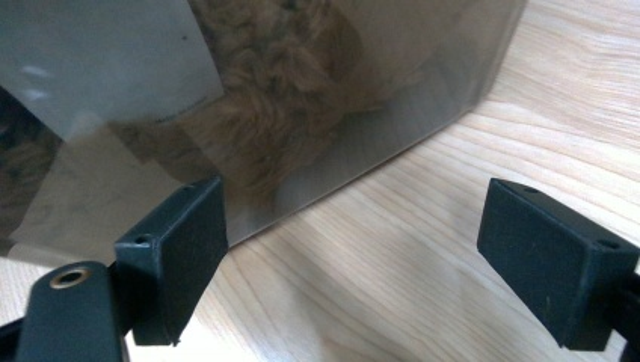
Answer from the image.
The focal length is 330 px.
Need the closer of the spot at (486, 210) and the spot at (320, 243) to the camera.
the spot at (486, 210)
Of the two, the spot at (571, 58) and the spot at (417, 239), which is closest to the camera?
the spot at (417, 239)
60 mm — is the spot at (397, 296) closer than that to the camera?
no
Camera-to-spot at (260, 172) range?
118 mm
